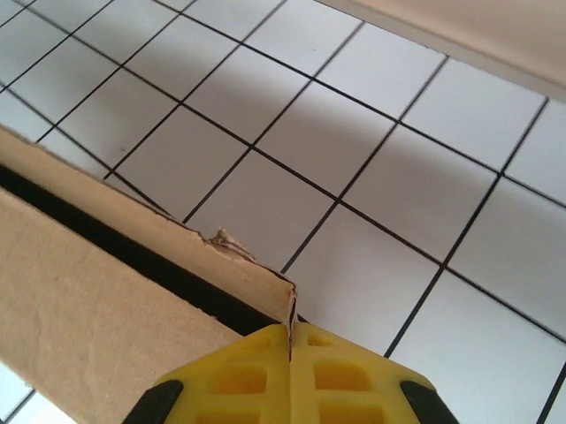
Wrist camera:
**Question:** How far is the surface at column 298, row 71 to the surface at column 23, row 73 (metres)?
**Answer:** ~0.333 m

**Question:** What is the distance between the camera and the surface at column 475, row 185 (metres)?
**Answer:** ~0.297 m

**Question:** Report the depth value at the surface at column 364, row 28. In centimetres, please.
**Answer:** ~38.1 cm

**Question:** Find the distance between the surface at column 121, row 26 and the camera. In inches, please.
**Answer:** ~16.8 in

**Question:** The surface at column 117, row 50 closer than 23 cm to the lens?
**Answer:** No

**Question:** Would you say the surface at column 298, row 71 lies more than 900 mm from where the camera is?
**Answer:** No

